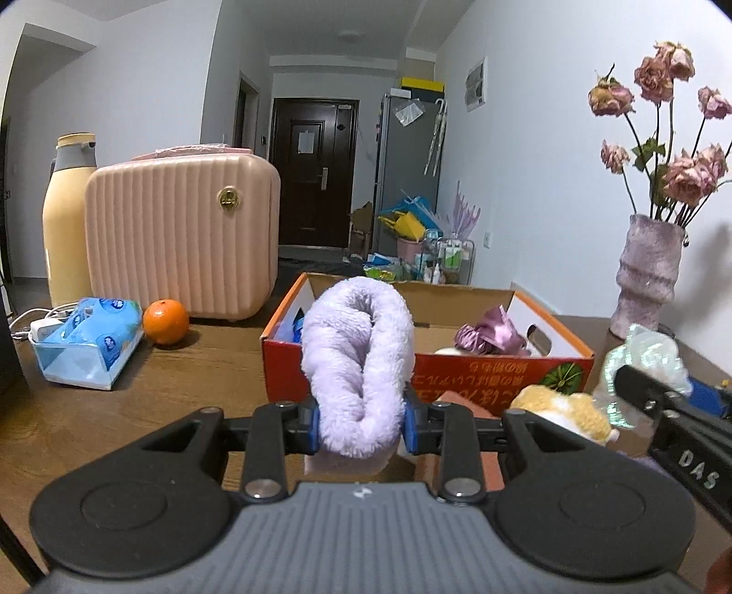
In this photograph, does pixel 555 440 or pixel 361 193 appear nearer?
pixel 555 440

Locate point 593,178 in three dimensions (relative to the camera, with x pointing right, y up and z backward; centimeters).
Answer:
(76.0, 42.0, -89.6)

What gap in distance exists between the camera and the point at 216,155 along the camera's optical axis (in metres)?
0.395

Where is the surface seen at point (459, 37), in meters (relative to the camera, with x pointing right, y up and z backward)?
(0.785, 2.227, -2.119)

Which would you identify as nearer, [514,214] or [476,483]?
[476,483]

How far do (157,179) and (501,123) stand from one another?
179.3cm

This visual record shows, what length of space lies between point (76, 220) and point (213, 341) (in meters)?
0.325

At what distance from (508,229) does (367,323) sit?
64.04 inches

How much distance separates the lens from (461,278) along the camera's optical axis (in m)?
2.110

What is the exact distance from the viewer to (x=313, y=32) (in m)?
2.887

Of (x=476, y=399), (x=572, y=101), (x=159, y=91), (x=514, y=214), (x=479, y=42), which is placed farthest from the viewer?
(x=159, y=91)

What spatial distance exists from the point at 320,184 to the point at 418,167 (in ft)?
6.630

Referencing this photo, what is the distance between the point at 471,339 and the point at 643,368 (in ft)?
0.708

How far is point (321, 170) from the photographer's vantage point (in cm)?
440.7

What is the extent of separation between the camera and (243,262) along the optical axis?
427 mm

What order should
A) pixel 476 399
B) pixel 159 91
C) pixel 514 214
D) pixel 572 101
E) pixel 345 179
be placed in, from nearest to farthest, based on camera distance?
pixel 476 399
pixel 572 101
pixel 514 214
pixel 159 91
pixel 345 179

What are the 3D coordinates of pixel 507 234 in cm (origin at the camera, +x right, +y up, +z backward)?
(71.2, 35.5, -158.4)

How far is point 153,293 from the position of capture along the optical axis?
0.428m

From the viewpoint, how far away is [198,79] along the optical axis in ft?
6.613

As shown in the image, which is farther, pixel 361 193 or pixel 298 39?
pixel 361 193

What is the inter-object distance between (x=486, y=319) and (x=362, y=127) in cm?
455.2

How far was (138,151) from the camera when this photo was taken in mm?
2158

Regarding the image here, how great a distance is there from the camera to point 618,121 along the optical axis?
0.715 meters
